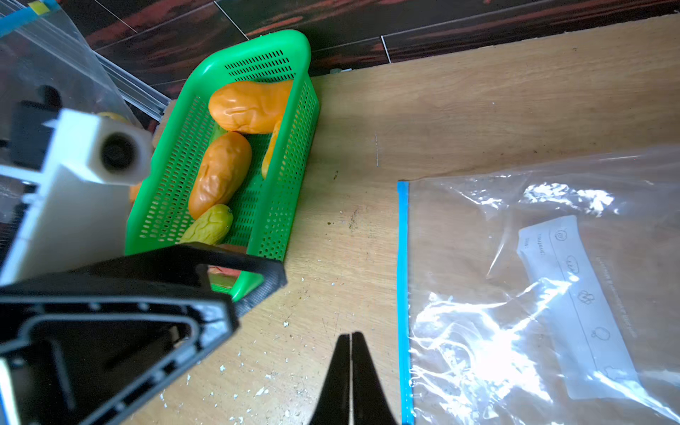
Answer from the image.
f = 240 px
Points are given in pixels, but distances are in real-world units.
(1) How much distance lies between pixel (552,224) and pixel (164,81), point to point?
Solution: 81.9 cm
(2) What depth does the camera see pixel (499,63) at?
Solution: 30.1 cm
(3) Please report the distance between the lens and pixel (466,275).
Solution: 24.8 cm
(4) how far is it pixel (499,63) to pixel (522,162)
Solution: 13.3 cm
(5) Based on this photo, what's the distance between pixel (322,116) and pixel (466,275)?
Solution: 30.7 cm
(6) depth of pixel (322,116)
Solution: 40.1 cm
